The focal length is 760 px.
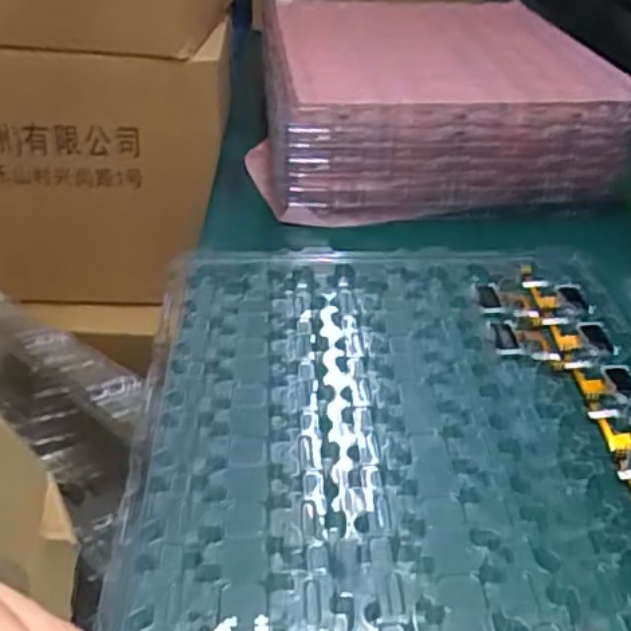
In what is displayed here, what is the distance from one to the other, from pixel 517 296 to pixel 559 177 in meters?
0.153

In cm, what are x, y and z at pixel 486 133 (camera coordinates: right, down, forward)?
(13.8, -14.6, 60.6)

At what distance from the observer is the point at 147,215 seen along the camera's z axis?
77.8 cm

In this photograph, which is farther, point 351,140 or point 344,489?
point 351,140

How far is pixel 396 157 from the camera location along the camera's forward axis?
0.604 m

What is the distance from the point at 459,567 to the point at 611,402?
0.506 ft

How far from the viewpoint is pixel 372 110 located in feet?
1.944

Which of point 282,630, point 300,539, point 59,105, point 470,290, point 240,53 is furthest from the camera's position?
point 240,53

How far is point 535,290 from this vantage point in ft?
1.758

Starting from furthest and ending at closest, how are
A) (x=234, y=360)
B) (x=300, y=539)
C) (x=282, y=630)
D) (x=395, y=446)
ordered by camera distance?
(x=234, y=360) > (x=395, y=446) > (x=300, y=539) > (x=282, y=630)

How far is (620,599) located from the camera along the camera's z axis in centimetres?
33.1

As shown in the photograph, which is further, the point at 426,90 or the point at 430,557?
the point at 426,90

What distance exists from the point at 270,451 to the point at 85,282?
482 mm

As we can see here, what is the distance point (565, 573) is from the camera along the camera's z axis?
1.112ft

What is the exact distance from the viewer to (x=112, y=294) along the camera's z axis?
2.699 ft

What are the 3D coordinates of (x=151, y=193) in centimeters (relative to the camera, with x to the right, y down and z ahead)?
(-16.5, -12.2, 76.6)

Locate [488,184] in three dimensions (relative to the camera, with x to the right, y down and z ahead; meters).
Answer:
(0.142, -0.108, 0.621)

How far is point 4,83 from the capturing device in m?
0.704

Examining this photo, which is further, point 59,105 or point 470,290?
point 59,105

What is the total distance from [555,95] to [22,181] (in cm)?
51.1

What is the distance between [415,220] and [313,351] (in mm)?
205

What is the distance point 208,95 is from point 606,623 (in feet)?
1.882

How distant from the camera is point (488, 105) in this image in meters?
0.604
